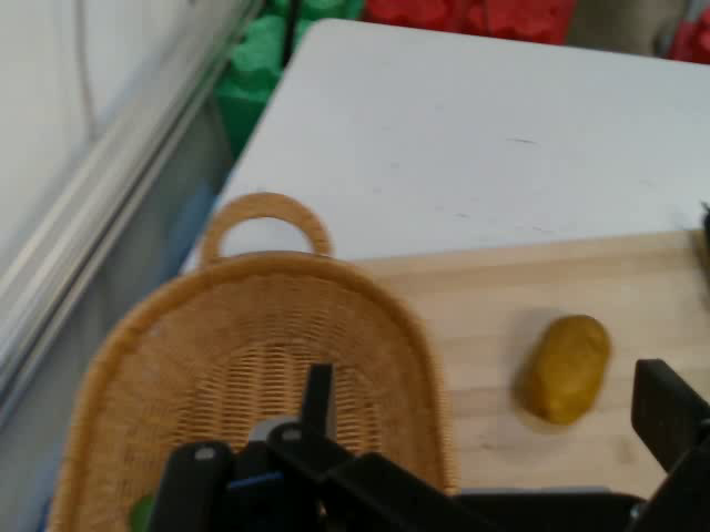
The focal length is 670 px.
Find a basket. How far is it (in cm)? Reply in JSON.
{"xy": [255, 344], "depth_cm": 57.1}
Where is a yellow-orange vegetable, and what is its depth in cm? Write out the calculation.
Location: (569, 369)
Edge pixels: (540, 419), (591, 317)
Apparent size = sqrt((591 - 540)^2 + (419 - 317)^2) = 114 px
Actual size: about 8.9 cm
Depth = focal length * actual size / apparent size = 670 * 8.9 / 114 = 52.3 cm
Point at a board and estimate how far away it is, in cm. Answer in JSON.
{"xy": [499, 309], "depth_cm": 59.4}
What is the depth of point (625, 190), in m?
0.678
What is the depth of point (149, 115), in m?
0.775
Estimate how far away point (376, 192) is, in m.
0.697
